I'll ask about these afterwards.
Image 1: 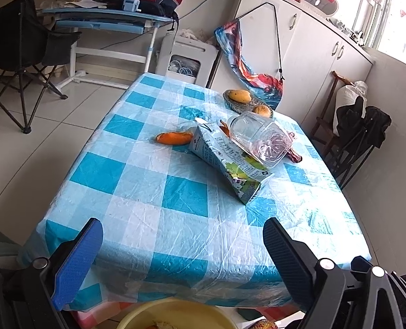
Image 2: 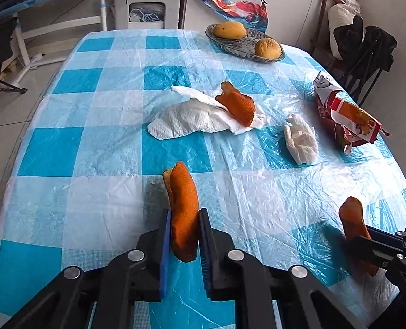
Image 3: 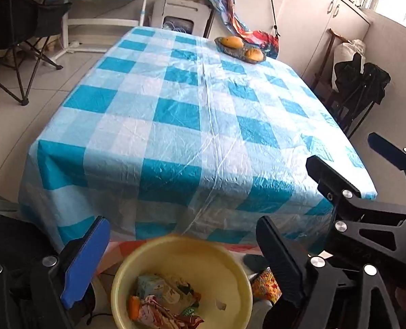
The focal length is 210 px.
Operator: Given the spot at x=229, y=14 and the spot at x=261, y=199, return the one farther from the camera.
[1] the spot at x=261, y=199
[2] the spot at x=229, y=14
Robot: 2
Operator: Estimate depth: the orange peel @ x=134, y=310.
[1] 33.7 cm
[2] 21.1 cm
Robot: 1
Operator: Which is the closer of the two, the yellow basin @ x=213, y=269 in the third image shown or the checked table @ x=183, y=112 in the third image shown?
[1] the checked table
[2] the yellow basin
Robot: 1
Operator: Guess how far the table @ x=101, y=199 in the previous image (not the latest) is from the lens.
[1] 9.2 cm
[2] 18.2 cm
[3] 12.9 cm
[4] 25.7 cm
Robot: 3
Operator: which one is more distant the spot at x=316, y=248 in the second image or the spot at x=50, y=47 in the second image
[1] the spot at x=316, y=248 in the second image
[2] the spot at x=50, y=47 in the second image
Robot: 2
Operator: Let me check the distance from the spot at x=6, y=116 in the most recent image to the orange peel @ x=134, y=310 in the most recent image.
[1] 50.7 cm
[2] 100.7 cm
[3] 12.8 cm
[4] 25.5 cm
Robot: 2
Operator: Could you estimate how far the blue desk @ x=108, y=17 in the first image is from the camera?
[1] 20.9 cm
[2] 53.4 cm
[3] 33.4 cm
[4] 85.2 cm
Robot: 4
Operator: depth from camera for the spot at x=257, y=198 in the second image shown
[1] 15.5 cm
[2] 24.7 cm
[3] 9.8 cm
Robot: 1
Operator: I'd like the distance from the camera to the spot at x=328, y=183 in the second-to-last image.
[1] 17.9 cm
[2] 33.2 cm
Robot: 1
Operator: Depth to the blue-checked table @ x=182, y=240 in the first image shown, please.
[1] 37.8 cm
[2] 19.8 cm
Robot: 2
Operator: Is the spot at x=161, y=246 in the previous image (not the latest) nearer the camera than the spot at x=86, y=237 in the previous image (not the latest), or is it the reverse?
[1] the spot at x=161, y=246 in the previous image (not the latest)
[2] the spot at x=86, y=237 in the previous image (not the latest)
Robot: 1
